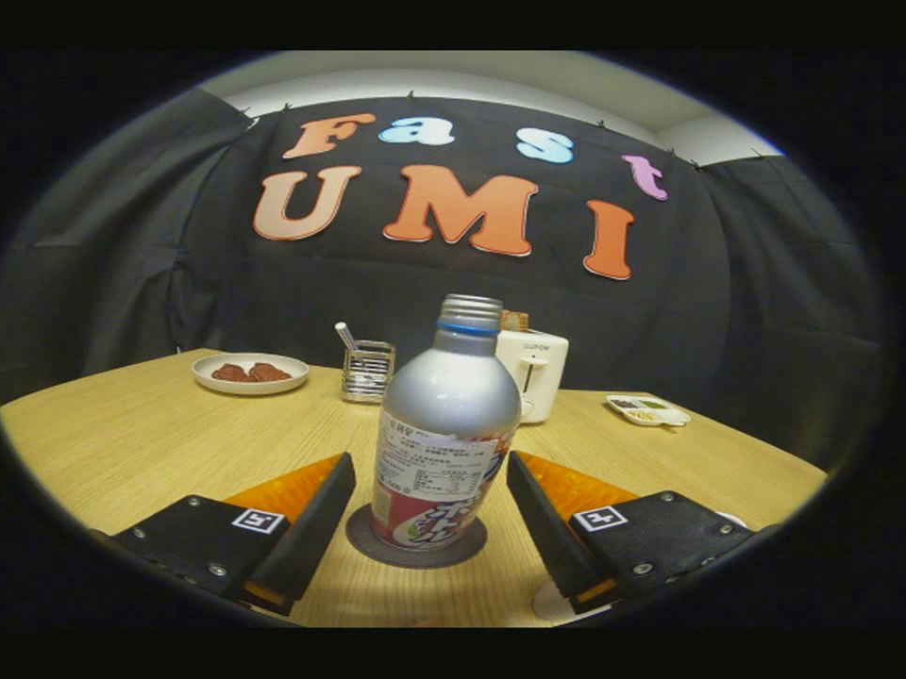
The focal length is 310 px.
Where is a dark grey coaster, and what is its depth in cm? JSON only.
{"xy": [376, 547], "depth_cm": 16.4}
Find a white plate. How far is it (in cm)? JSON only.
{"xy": [251, 372], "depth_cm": 47.9}
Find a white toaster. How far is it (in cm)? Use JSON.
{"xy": [533, 372], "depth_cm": 41.6}
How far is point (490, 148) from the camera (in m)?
0.65
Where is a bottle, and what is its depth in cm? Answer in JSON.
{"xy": [445, 429], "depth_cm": 12.9}
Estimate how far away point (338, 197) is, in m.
0.71
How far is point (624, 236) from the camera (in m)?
0.65
